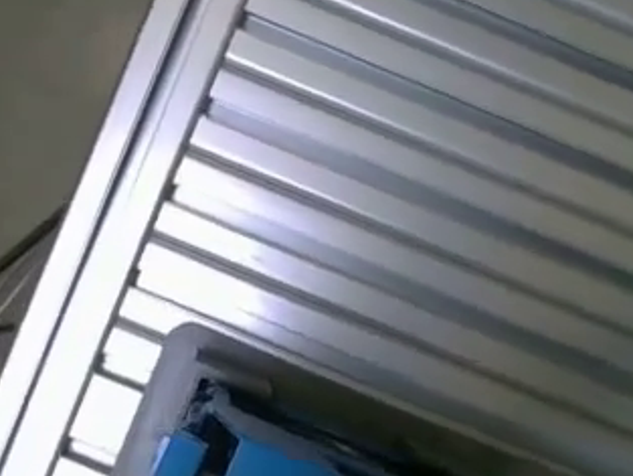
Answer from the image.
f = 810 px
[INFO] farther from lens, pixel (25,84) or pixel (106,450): Pixel (25,84).
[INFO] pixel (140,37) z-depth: 0.352 m.
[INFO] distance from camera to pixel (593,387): 0.354 m.
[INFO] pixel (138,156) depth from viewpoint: 0.348 m.
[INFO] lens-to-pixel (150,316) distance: 0.341 m.
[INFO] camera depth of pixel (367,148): 0.358 m.
